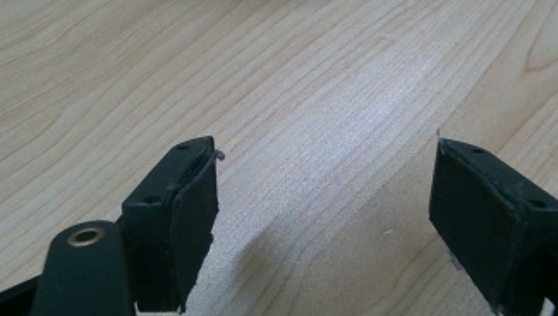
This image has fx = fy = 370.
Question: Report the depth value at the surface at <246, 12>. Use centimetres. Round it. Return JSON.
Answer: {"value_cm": 18}

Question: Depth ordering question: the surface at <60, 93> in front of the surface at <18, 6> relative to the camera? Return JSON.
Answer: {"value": true}

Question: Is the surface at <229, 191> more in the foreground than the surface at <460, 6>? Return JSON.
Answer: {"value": true}

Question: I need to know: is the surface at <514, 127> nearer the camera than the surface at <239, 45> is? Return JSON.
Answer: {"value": true}

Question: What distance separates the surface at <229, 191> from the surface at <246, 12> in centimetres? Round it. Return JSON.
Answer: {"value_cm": 9}

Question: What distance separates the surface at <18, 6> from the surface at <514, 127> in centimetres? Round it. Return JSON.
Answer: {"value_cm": 25}

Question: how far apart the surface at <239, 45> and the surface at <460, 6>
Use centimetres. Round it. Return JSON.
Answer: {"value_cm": 10}

